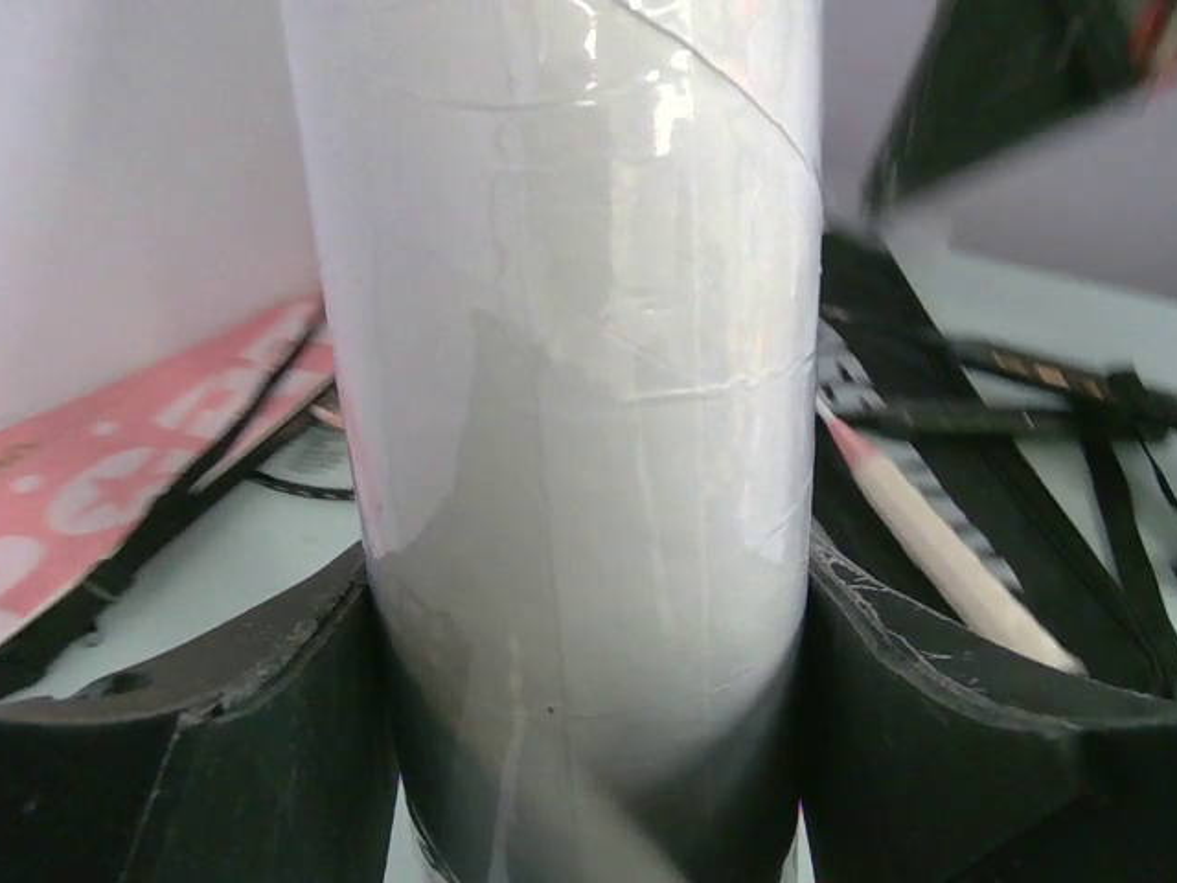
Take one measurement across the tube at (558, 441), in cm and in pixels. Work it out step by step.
Real span ≈ 5.3 cm
Opposite edges: (350, 441), (811, 441)
Span in the image = 811 − 350 = 461 px
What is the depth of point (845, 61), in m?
0.777
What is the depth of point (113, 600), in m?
0.455
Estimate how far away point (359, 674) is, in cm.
10.0
